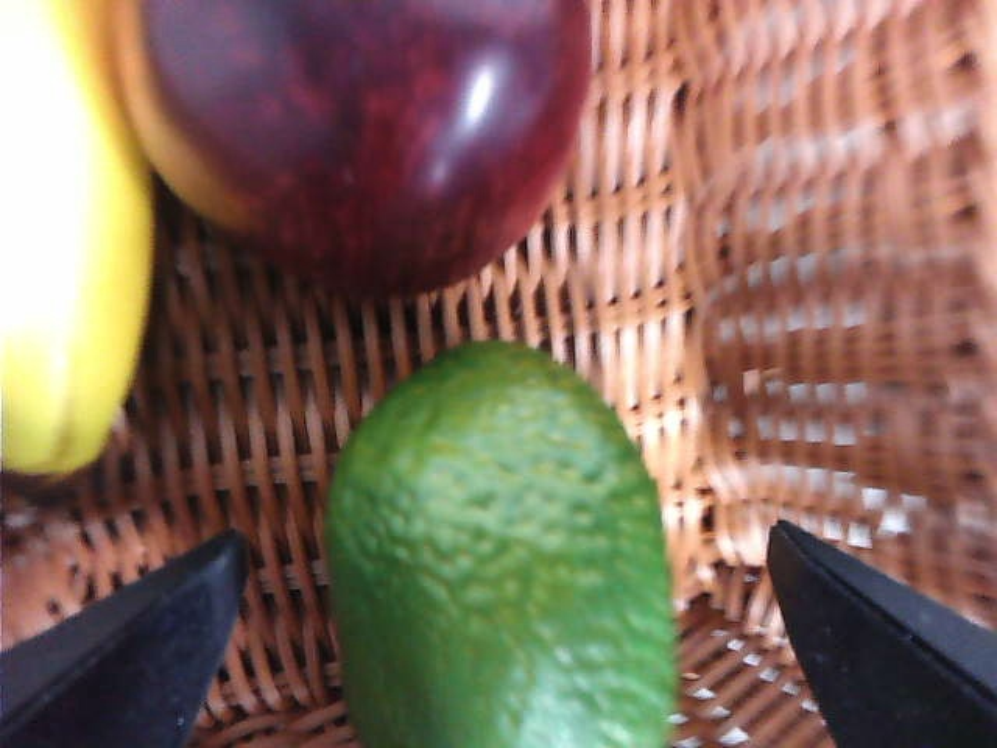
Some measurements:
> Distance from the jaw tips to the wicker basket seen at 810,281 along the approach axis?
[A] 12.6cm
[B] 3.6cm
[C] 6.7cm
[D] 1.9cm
D
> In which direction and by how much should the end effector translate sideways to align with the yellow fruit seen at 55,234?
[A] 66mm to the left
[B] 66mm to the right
A
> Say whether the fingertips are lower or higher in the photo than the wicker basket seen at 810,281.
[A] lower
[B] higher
A
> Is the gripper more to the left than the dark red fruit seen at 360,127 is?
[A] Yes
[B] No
B
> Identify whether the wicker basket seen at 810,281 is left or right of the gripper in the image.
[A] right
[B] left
A
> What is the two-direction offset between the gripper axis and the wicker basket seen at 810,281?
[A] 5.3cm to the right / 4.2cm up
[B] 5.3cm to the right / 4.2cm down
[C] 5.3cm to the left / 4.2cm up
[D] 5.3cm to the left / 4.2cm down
A
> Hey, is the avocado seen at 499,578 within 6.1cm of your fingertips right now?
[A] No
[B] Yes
B
